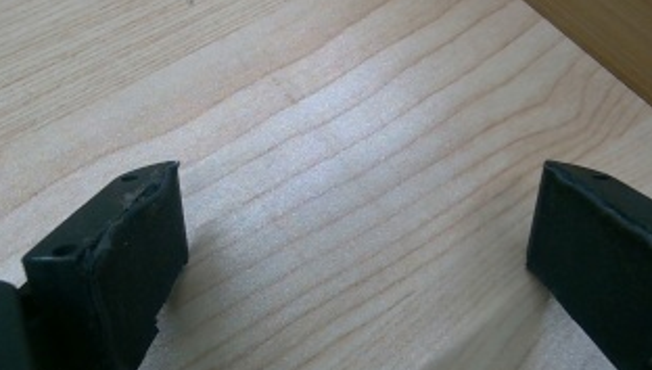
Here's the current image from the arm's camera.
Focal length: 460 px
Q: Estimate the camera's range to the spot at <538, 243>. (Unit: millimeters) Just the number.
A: 90
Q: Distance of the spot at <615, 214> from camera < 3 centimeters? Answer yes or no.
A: no
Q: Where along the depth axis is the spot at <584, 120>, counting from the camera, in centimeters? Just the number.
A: 11.7
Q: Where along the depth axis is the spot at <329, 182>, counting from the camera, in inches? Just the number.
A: 4.3
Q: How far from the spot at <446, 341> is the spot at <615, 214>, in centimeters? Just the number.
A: 4.1
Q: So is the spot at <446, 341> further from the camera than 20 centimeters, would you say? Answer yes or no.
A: no
